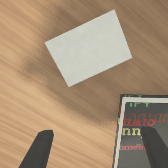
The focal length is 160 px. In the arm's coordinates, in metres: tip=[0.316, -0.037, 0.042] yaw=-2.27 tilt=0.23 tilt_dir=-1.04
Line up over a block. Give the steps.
Block: pixel (89, 48)
Going straight down, the gripper lands at: (91, 98)
Error right in the image ~ 0.000 m
Error up in the image ~ 0.038 m
Image right, in the arm's axes = (cos(yaw), sin(yaw)) = (cos(-2.27), sin(-2.27)) = (-0.644, -0.765)
Image up, in the arm's axes = (-sin(yaw), cos(yaw)) = (0.765, -0.644)
Move = error right * image right + error up * image up = 0.000 * (-0.644, -0.765) + 0.038 * (0.765, -0.644) = (0.029, -0.024) m
New position = tip + move = (0.316, -0.037) + (0.029, -0.024) = (0.345, -0.061) m
Length of the move = sqrt(0.029**2 + (-0.024)**2) = 0.038 m
Lined up to begin with (within 0.02 m)? 0.038 >= 0.02, so no
